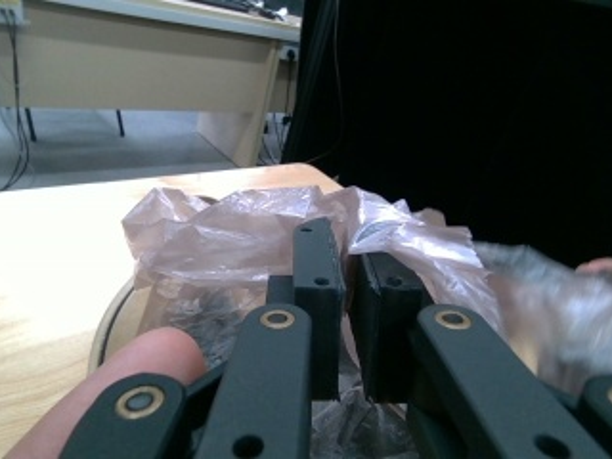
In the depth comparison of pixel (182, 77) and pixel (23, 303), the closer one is pixel (23, 303).
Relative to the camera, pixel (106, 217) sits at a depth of 45.2 centimeters.
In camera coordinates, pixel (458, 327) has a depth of 7.0 centimeters.
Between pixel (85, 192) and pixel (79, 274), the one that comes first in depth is pixel (79, 274).
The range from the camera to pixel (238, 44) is 173.0 centimeters.
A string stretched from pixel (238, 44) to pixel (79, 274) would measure 158.6 centimeters.
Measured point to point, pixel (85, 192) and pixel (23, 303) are 18.9 centimeters apart.
